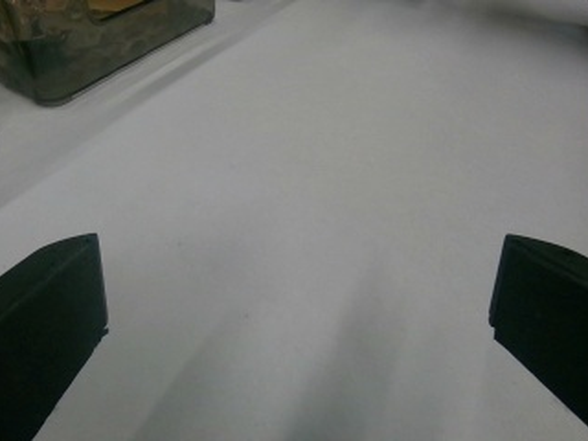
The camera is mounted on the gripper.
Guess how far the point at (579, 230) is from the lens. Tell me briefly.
About 7.9 inches from the camera.
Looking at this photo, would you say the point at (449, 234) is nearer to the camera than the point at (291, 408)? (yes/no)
no
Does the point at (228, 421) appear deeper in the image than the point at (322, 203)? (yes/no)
no
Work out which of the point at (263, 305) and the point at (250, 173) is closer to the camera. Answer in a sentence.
The point at (263, 305) is closest.
